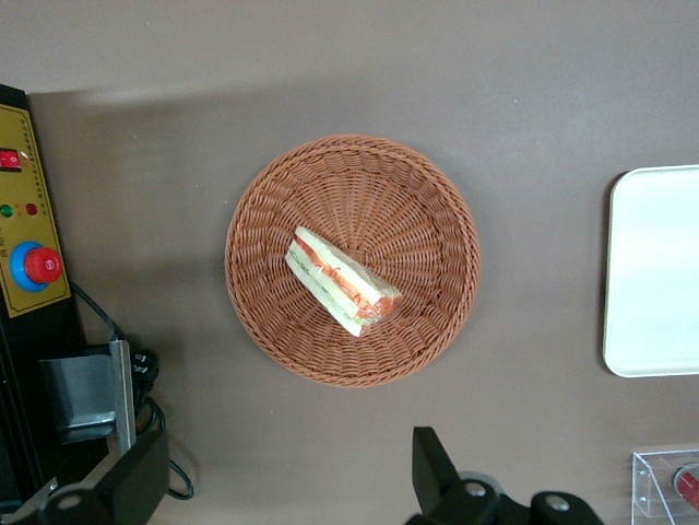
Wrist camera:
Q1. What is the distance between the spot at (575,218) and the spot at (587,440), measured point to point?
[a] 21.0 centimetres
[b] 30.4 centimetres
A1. b

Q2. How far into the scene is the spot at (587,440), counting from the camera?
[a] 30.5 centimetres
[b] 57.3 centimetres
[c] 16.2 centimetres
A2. b

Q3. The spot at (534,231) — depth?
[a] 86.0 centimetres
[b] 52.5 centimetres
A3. b

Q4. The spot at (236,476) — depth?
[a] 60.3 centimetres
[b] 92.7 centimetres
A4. a

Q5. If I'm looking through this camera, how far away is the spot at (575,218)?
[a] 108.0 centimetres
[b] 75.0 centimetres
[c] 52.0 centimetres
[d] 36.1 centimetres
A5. c

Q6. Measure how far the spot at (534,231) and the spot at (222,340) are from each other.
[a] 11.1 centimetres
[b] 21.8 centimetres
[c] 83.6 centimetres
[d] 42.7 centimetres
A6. d

